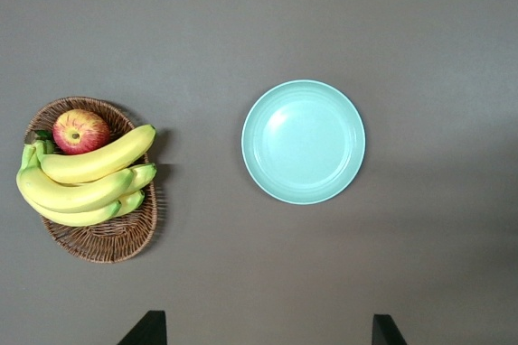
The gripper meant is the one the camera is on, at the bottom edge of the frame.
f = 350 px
Exercise: find the lateral displacement from the fingertips to the pale green plate near (304, 141).
(A) 29 millimeters to the left (B) 29 millimeters to the right
B

Should the gripper go up or down in the onboard camera view so it's aimed squarely at the pale green plate near (304, 141)?
(A) down (B) up
B

In gripper-forward terms, how far away is the pale green plate near (304, 141) from the tips?
(A) 427 millimeters (B) 225 millimeters (C) 119 millimeters
A

